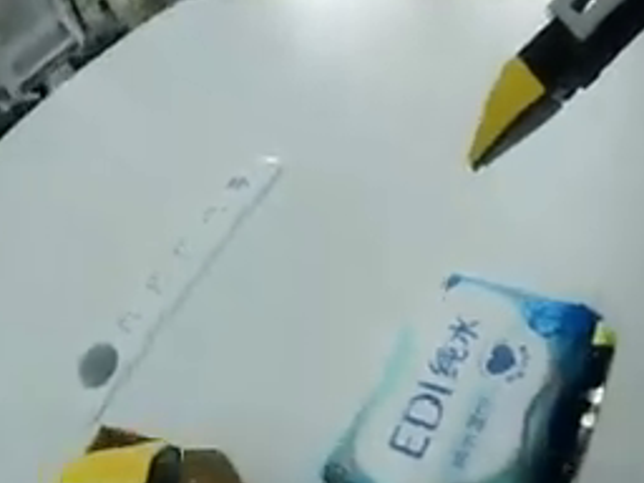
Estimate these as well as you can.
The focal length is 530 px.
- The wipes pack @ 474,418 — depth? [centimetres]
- Maybe 21.9 centimetres.
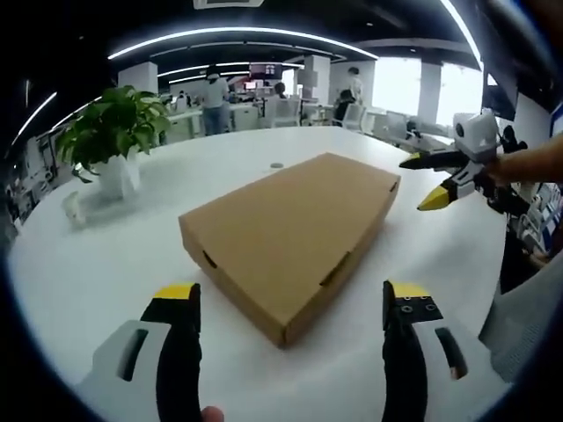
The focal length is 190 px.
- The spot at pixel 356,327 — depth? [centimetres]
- Maybe 16.4 centimetres.
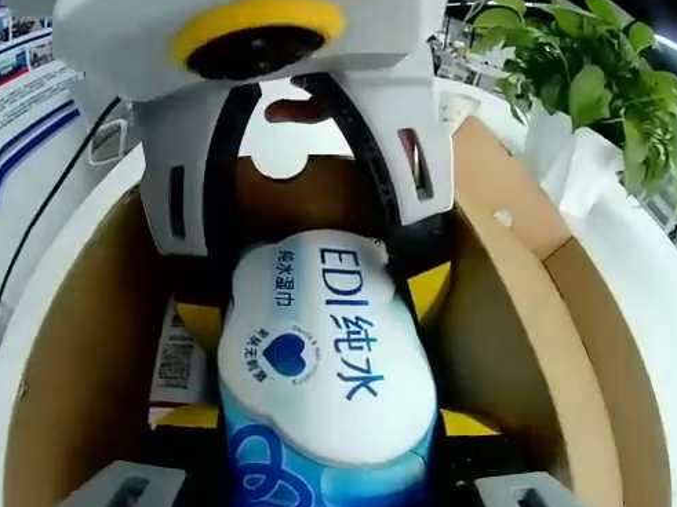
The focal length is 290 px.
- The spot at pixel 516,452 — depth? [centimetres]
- Maybe 5.9 centimetres.
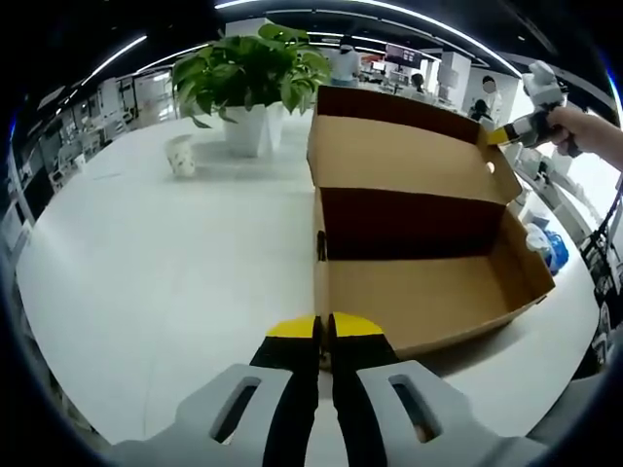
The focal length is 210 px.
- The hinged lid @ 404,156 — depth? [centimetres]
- Maybe 23.4 centimetres.
